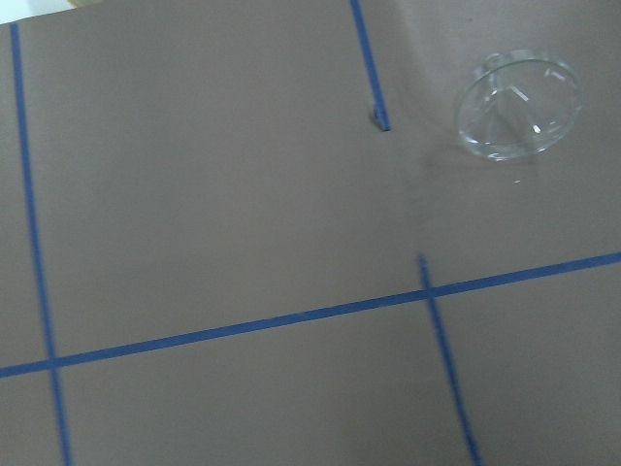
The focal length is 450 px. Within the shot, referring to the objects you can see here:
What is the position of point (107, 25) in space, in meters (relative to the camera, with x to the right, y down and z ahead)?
(-0.231, -0.238, 0.511)

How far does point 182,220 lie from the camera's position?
471 mm

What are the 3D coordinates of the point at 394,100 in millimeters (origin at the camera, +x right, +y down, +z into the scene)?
(89, -144, 481)

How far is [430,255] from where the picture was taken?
0.452m

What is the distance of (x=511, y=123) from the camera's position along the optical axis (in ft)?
1.542

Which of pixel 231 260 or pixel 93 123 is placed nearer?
pixel 231 260

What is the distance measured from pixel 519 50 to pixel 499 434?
1.286ft

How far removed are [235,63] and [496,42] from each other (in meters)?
0.284

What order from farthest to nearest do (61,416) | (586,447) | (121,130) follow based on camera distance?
(121,130)
(61,416)
(586,447)

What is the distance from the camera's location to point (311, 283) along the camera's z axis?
453 mm

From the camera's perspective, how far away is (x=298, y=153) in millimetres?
476

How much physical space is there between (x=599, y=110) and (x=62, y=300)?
23.25 inches

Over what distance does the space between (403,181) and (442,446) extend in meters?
0.259

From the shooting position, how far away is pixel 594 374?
427mm

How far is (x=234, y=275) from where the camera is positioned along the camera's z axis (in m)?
0.459

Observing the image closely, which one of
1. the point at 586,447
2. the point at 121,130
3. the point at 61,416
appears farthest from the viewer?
the point at 121,130

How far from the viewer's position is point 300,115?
48.3cm

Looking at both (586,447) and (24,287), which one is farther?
(24,287)

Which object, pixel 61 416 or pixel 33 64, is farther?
pixel 33 64

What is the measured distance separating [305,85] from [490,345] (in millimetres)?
327

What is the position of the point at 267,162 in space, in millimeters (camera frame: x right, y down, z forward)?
(-46, -77, 476)

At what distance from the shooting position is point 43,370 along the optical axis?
455 mm

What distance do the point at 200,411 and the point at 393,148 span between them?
0.328 meters
